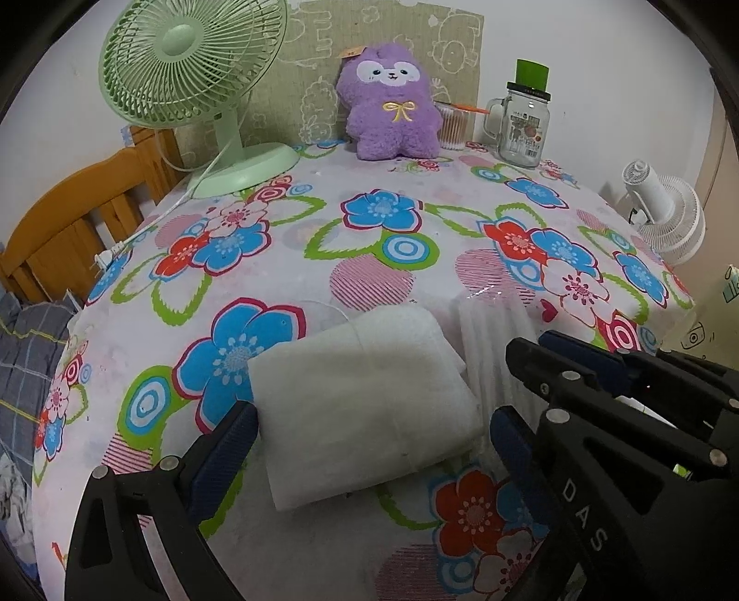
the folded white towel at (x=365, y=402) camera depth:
11cm
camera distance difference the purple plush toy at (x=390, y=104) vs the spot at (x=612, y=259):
8cm
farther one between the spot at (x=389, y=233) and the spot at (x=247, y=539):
The spot at (x=389, y=233)
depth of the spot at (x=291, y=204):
26cm
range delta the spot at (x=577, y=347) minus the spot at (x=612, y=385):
2cm
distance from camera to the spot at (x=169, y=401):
13cm
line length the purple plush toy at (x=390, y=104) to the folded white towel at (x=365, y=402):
38cm
